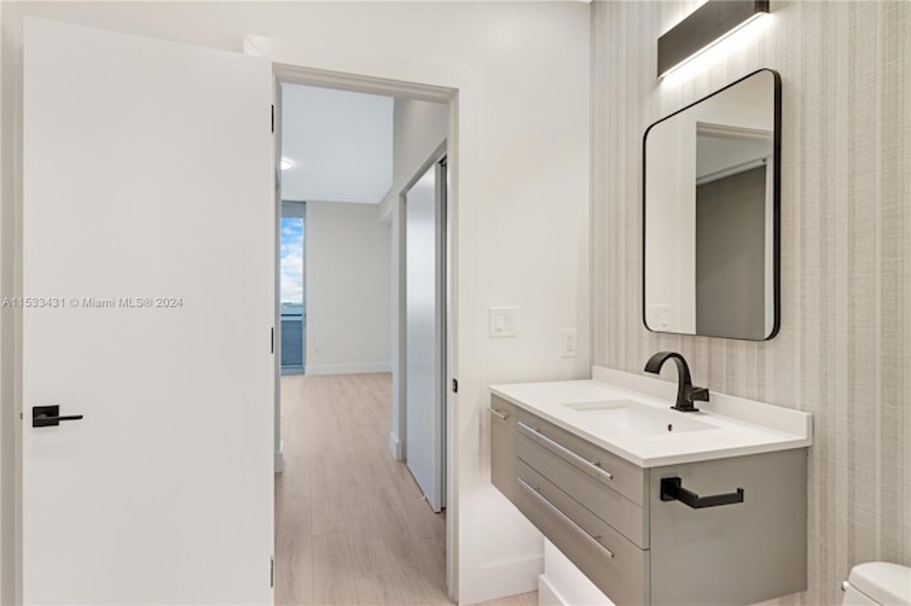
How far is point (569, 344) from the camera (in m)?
2.195
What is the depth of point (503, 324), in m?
2.104
